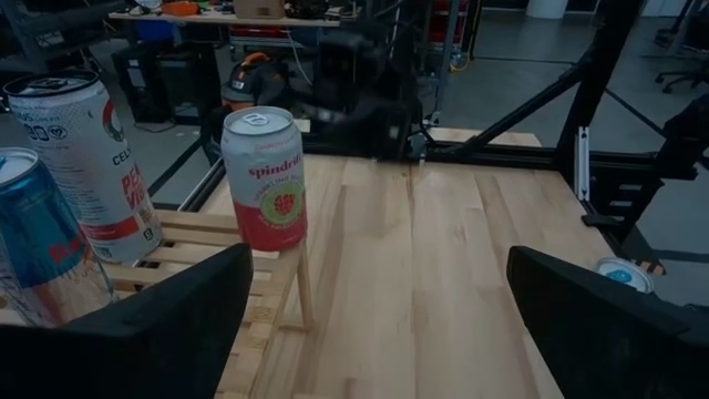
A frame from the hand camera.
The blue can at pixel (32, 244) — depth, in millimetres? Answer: 208 millimetres
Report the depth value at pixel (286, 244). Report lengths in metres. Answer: 0.33 metres
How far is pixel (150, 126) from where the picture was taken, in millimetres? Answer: 2891 millimetres
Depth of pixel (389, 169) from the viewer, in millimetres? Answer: 791 millimetres
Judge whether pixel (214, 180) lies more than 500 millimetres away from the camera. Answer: yep
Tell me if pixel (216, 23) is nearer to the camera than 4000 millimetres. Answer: yep
